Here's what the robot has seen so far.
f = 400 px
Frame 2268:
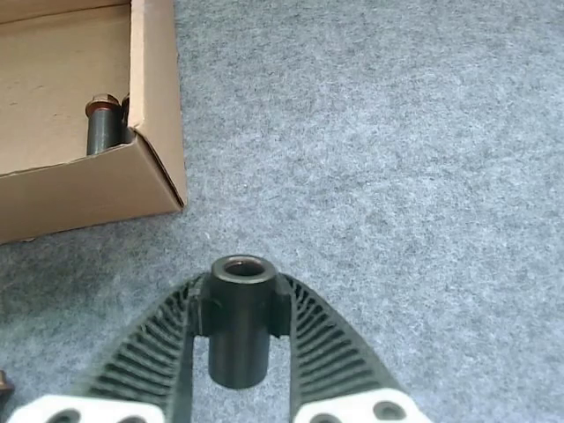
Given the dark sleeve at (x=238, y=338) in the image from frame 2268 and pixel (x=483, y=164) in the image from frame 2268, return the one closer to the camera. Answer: the dark sleeve at (x=238, y=338) in the image from frame 2268
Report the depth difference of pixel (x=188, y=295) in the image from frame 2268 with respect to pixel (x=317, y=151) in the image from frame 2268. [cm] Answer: -11.0 cm
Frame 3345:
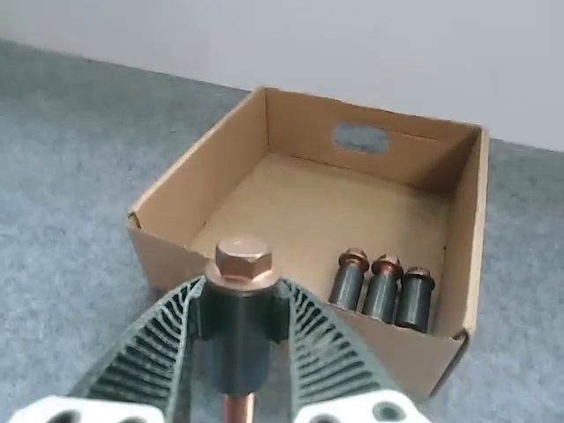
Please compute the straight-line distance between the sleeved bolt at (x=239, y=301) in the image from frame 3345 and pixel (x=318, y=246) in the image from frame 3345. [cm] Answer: 19.8 cm
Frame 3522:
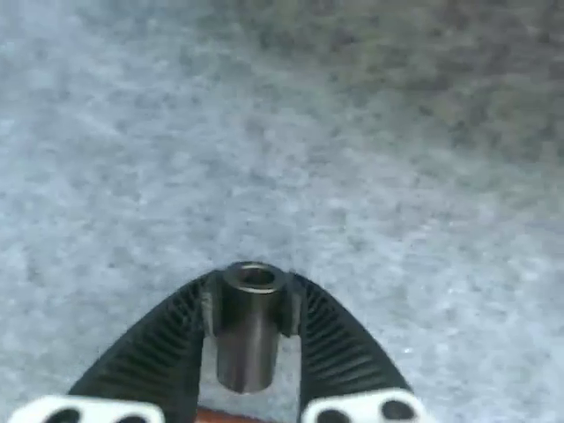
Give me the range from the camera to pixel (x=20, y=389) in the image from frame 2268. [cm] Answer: 17.8 cm
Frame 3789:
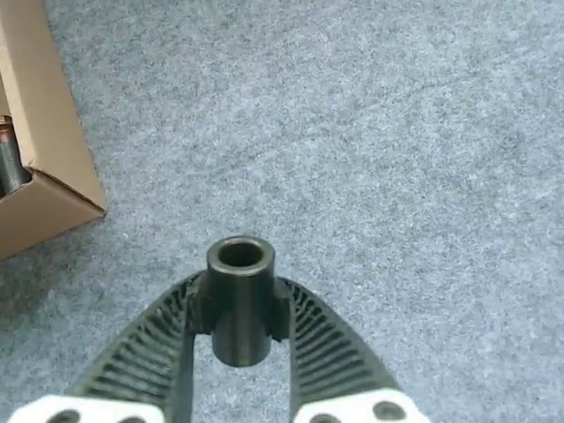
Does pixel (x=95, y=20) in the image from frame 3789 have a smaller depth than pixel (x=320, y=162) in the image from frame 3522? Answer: no
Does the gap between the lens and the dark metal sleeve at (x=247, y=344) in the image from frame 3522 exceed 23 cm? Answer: no
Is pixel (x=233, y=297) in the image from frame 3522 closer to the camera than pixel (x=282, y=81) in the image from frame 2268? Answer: yes
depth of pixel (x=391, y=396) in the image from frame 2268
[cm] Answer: 8.1 cm
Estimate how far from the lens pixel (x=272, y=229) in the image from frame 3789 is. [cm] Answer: 22.1 cm
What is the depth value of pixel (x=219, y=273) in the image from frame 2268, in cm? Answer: 11.6 cm
